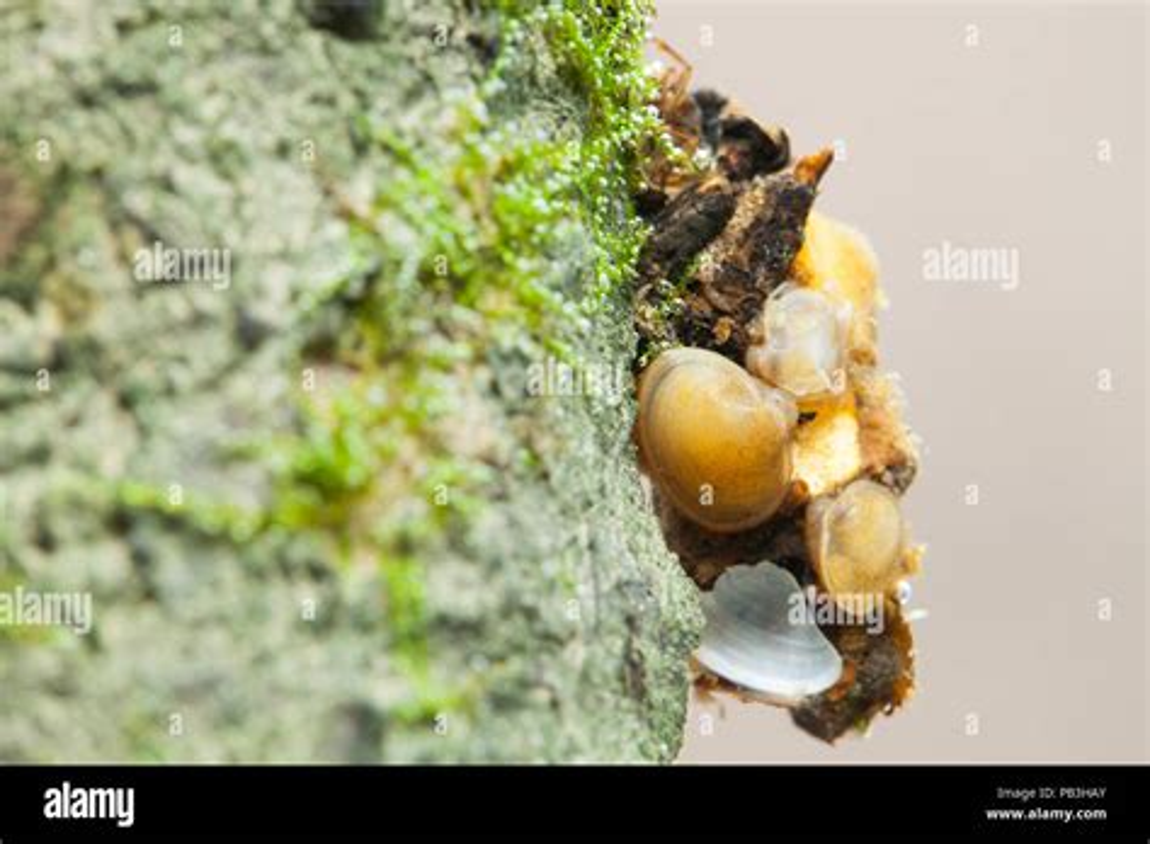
Measured point to point, the white shell fragment near (765, 636) and the brown debris near (724, 311) are 0.008 metres apart.
Measured point to point, the spot at (758, 224) and the spot at (758, 641) are 0.011 metres apart.
Measured point to point, the spot at (340, 149) and the spot at (857, 515) are 0.017 metres apart.
Along the camera's viewing axis, the brown debris is 0.045 metres out.
The white shell fragment appears at a camera distance of 0.046 metres.
From the viewpoint of this photo, the spot at (857, 515) is 0.045 metres away.
The camera is separated from the spot at (758, 641) by 0.046 metres.
